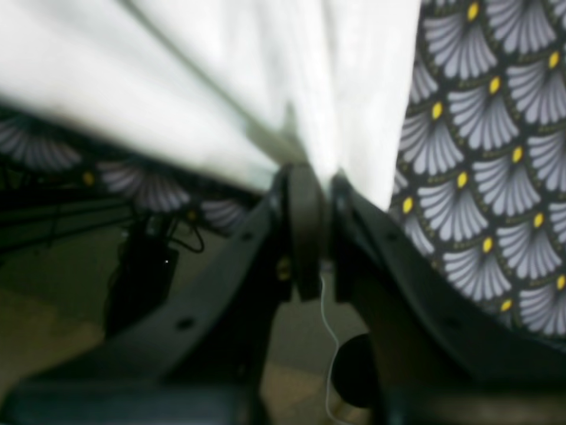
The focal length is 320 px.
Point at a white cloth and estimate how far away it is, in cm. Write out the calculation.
Pixel: (290, 93)
Edge pixels: (8, 104), (406, 104)
Size in pixels = 406 - 8 = 398 px
Real size: about 13.7 cm
Distance from the camera = focal length * real size / size in pixels = 320 * 13.7 / 398 = 11.0 cm
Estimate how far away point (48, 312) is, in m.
0.815
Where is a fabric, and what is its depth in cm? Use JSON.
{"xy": [545, 198], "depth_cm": 13.6}
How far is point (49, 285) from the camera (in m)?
0.806
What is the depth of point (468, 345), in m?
0.053
